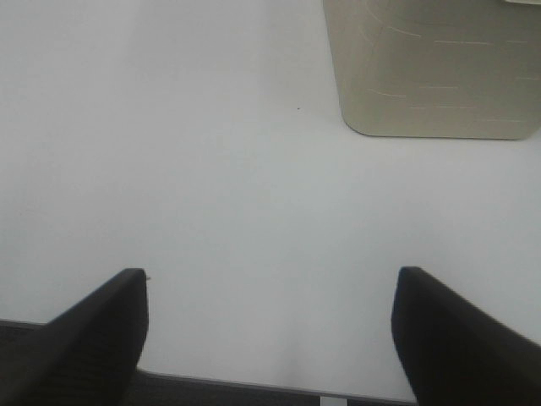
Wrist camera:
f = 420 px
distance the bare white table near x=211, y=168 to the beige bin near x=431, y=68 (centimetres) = 21.3
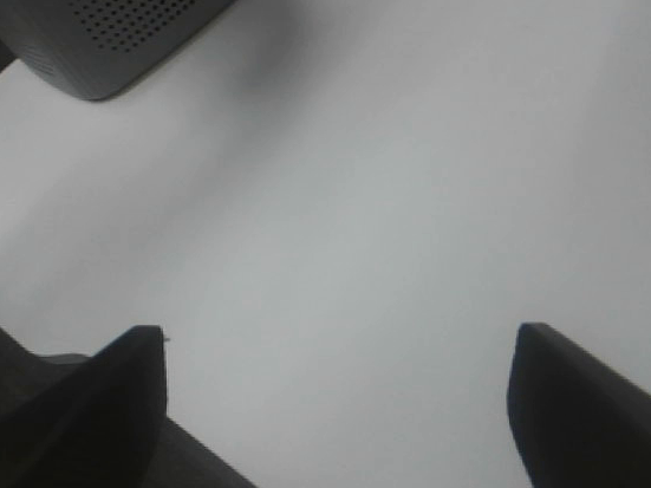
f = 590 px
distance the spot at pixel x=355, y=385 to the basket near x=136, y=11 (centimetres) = 46.1
